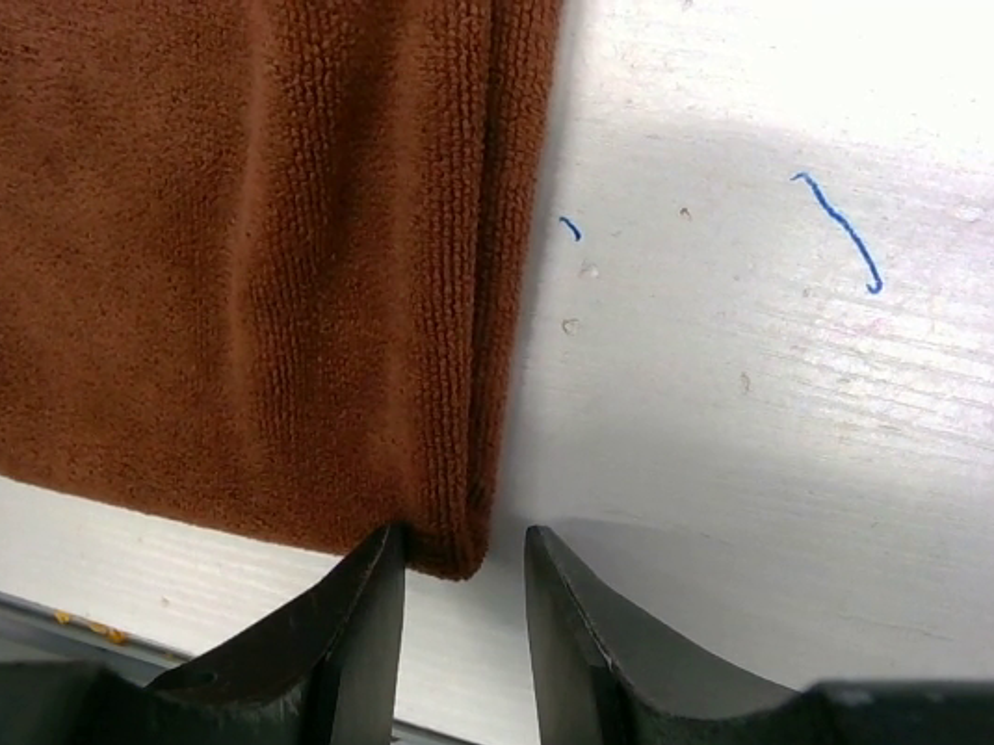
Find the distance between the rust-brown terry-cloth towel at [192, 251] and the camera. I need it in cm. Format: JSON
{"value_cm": 14.6}
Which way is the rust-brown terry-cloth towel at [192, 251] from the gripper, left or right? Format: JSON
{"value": "left"}
